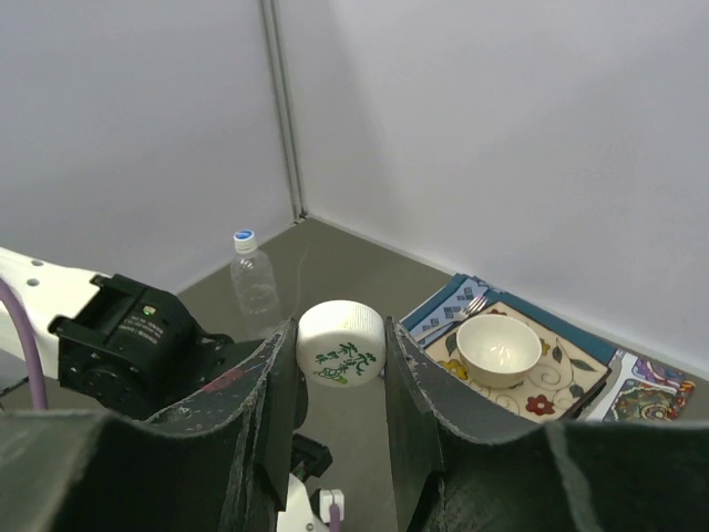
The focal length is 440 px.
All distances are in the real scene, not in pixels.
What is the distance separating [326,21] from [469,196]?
43.1 cm

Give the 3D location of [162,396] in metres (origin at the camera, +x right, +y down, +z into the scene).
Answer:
(-0.133, 0.087, 0.298)

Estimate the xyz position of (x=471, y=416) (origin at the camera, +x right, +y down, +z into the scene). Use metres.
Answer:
(0.020, 0.025, 0.074)

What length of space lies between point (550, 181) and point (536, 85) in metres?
0.147

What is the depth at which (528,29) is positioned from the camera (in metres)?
0.604

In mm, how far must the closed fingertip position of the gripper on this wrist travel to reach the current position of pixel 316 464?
255

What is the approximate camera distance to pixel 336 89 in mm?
887

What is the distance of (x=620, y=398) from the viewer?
2.008 ft

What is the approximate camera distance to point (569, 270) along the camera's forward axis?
0.736 metres

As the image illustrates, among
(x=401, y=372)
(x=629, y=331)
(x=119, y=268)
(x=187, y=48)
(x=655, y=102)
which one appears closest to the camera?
(x=401, y=372)

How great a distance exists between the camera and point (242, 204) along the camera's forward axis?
3.332ft

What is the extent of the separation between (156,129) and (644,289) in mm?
879

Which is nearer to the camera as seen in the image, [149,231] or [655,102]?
[655,102]

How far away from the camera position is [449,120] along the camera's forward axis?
2.470 feet

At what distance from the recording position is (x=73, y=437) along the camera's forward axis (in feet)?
0.107

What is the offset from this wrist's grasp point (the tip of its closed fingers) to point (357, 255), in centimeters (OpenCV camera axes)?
(1.0, -5.1, 80.2)

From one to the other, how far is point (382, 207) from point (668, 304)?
0.549 meters

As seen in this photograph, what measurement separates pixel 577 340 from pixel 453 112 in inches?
17.02

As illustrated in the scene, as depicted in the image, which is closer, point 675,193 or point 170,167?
point 675,193

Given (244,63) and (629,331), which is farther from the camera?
(244,63)

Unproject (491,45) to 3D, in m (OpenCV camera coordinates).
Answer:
(0.206, -0.336, 0.648)

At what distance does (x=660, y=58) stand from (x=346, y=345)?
2.008ft

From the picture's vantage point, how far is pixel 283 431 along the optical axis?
0.362 ft

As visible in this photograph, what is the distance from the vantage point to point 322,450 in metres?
0.364

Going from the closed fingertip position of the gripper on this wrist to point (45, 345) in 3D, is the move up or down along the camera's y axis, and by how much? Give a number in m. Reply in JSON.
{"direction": "down", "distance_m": 0.028}

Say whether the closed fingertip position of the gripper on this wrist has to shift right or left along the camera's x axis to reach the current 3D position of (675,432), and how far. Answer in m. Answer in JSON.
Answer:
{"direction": "right", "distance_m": 0.029}

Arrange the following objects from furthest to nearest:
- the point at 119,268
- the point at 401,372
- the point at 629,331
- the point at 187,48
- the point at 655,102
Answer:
the point at 119,268 → the point at 187,48 → the point at 629,331 → the point at 655,102 → the point at 401,372
